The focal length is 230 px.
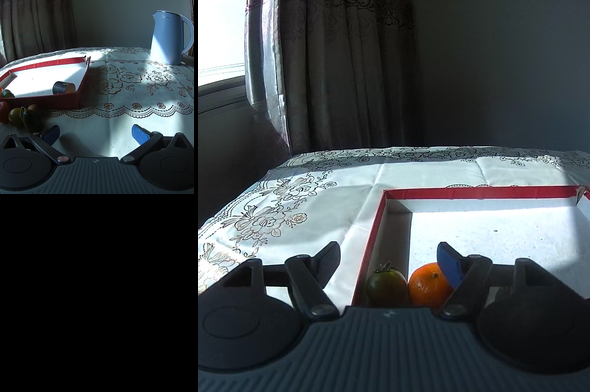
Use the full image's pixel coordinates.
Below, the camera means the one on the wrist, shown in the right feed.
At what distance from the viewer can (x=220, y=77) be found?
0.509m

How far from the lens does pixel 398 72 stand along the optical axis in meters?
1.008

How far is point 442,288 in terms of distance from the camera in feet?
0.505

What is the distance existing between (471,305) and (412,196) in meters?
0.237

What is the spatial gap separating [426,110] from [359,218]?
107.4cm

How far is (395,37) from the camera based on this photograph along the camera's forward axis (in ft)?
3.058

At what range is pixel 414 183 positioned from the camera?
1.282ft

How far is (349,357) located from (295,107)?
0.685 meters

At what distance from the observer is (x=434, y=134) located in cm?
125.5

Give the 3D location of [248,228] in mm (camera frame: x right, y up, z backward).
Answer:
(-221, -50, -289)

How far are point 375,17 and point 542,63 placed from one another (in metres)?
0.895

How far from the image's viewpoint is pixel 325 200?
0.353 m

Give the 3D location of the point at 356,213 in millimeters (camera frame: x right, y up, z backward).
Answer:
(-52, -25, -316)

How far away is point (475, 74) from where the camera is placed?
1033mm

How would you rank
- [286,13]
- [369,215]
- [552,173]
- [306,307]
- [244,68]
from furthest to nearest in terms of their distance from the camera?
1. [244,68]
2. [286,13]
3. [552,173]
4. [369,215]
5. [306,307]

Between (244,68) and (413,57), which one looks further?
(413,57)

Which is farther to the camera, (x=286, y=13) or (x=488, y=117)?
(x=488, y=117)
